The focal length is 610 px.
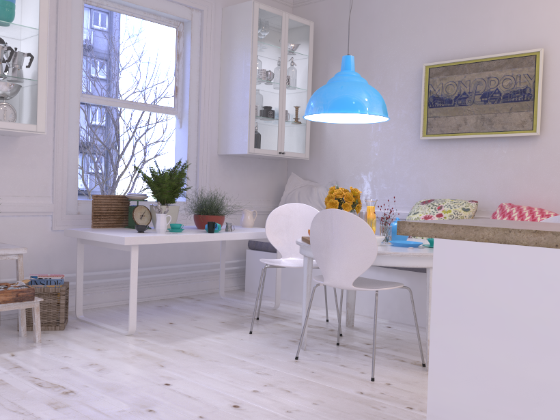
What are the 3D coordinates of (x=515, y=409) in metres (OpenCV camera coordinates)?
(0.65, 0.55, 1.68)

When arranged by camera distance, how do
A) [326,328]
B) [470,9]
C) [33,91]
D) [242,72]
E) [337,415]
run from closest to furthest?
[337,415] < [33,91] < [326,328] < [470,9] < [242,72]

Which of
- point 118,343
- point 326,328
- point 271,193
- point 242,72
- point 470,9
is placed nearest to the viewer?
point 118,343

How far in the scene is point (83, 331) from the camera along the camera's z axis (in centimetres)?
381

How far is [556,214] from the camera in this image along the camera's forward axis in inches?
166

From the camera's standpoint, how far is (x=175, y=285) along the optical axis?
5.16 meters

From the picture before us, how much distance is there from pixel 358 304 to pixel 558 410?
3.06 m

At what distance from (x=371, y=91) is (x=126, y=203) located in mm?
1944

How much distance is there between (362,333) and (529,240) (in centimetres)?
249

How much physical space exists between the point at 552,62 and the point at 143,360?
349 centimetres

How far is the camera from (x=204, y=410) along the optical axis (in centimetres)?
252

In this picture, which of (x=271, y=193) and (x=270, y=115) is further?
(x=271, y=193)

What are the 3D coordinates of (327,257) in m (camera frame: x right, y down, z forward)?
(0.25, 0.25, 3.17)

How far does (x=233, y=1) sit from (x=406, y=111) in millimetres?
1874

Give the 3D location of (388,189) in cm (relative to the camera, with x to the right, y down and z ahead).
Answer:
(96, -18, 535)

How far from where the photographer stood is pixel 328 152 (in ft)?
19.0

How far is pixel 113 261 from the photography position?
472 cm

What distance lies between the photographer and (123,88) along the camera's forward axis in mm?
4885

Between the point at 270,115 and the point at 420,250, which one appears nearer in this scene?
the point at 420,250

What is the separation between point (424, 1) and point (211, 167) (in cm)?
232

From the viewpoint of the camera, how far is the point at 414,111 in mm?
5167

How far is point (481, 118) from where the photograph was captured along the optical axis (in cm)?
470

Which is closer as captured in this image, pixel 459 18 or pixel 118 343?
pixel 118 343
